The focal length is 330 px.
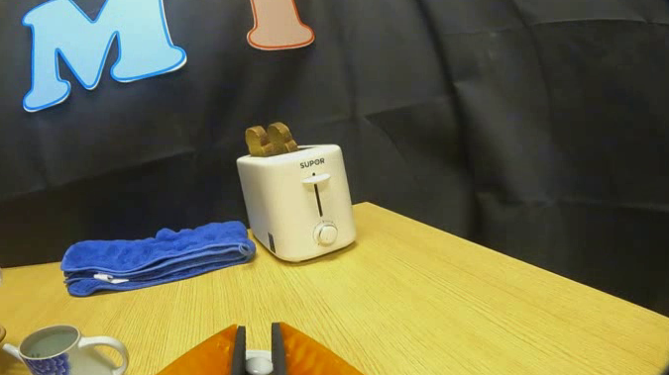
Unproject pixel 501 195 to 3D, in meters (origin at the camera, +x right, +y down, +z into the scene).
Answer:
(0.349, 0.016, 0.593)

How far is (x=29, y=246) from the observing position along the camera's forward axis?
42.5 cm

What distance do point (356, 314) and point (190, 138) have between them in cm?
47.5

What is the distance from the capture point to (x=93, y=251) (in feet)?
1.421

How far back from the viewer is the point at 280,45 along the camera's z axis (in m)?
0.621

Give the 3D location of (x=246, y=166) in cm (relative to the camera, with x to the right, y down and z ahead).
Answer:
(-14.5, -4.0, 51.0)

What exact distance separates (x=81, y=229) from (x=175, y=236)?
218 mm

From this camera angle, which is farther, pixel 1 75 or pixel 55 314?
pixel 1 75

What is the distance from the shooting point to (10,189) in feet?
1.276

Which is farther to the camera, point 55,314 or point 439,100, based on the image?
point 439,100

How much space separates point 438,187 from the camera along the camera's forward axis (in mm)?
691

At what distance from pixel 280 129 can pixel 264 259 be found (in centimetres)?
23.7

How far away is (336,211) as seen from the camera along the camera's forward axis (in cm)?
43.9

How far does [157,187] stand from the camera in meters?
0.540

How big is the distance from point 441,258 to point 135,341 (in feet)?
1.230

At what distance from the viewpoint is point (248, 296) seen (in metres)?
0.344

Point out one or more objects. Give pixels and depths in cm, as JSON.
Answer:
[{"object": "table", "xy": [461, 342], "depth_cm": 21.7}]
